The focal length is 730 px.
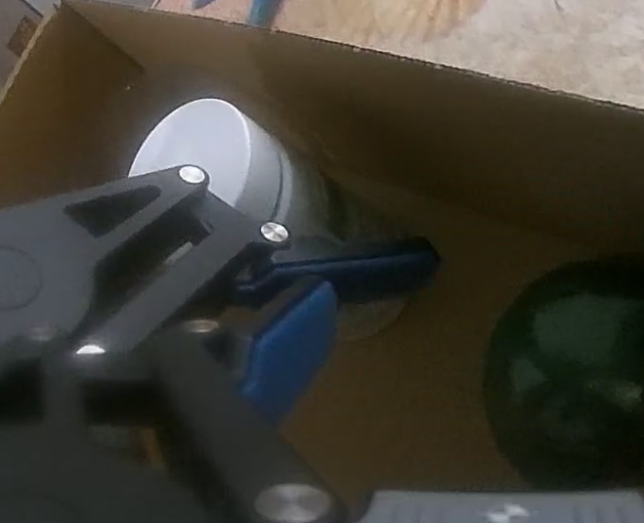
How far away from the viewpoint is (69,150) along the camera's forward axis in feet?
1.079

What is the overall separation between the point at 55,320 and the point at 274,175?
0.083 metres

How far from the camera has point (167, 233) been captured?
0.202 meters

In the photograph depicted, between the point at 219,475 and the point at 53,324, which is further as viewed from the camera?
the point at 53,324

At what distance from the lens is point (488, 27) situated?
0.311 meters

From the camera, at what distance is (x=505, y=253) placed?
10.77 inches

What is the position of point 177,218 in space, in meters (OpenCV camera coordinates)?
(-0.041, -0.011, 0.204)

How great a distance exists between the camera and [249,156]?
0.694 ft

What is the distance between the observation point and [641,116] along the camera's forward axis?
147mm

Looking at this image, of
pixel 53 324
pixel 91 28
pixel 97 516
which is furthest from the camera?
pixel 91 28

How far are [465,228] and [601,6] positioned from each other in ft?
0.377

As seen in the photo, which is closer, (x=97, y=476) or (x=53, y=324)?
(x=97, y=476)

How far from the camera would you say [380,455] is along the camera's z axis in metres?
0.282

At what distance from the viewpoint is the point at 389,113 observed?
228 mm

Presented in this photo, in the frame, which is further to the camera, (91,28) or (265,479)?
(91,28)

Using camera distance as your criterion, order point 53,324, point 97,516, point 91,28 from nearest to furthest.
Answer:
point 97,516
point 53,324
point 91,28

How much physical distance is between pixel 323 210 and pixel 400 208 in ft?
0.228

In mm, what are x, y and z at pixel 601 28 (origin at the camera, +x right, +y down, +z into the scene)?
(117, -98, 281)

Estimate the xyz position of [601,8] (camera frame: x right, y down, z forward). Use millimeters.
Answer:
(119, -109, 284)

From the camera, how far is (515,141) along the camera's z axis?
0.647 feet

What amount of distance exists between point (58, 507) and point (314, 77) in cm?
18.7

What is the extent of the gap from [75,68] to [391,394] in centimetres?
19.8

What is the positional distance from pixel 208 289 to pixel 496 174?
10.3 centimetres
